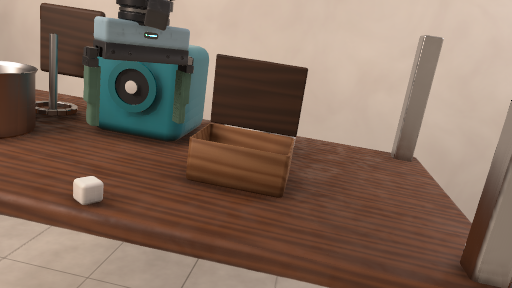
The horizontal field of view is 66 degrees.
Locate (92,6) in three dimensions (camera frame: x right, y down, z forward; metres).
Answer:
(-0.837, -0.704, 2.010)

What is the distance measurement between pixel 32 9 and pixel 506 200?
230.5 cm

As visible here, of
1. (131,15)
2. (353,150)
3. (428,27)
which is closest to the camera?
(131,15)

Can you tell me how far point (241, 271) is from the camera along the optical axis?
181.0 centimetres

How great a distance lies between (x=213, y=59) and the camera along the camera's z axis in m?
1.975

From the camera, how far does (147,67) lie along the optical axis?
0.846m

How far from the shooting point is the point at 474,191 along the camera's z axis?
192.5 centimetres

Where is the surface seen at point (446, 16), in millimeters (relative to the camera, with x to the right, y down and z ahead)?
(855, -572, 1760)

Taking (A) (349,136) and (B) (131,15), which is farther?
(A) (349,136)

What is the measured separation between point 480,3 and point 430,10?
20.7 cm

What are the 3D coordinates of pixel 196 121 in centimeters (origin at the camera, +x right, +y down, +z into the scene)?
(-15.3, -5.8, 100.6)

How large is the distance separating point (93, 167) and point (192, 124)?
31.8cm

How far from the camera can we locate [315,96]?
1.938 meters

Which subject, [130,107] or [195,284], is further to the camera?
[195,284]

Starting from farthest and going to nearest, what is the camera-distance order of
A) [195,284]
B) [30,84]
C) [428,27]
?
[428,27] → [195,284] → [30,84]

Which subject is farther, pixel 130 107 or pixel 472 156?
pixel 472 156

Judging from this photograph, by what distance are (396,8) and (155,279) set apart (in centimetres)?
160.3

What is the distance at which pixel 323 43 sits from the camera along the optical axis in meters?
1.872

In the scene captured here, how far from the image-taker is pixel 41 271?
1.607 m

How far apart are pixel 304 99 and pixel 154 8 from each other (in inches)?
62.08

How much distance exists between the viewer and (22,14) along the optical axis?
2.081m

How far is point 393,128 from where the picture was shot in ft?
6.283

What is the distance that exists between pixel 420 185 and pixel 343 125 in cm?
109.1
